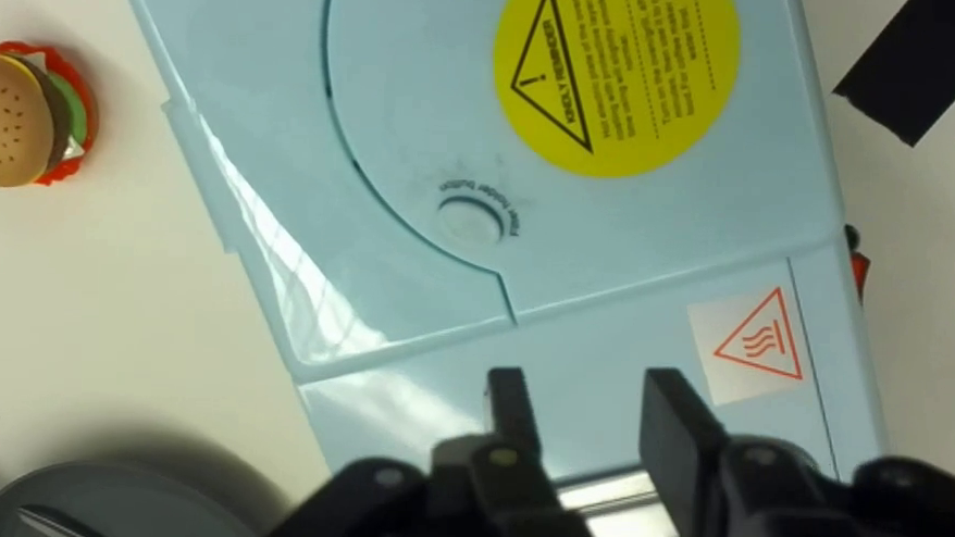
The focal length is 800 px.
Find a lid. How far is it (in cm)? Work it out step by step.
Position in the image: (419, 101)
Edges: (347, 146), (806, 39)
Apparent size = sqrt((806 - 347)^2 + (146 - 39)^2) = 471 px
True size ≈ 12.8 cm
Distance = focal length * true size / apparent size = 800 * 12.8 / 471 = 21.7 cm
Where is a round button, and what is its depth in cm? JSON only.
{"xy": [472, 220], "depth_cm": 23.7}
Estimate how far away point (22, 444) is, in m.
0.575
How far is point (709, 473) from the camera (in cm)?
13.3
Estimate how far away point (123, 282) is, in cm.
51.1
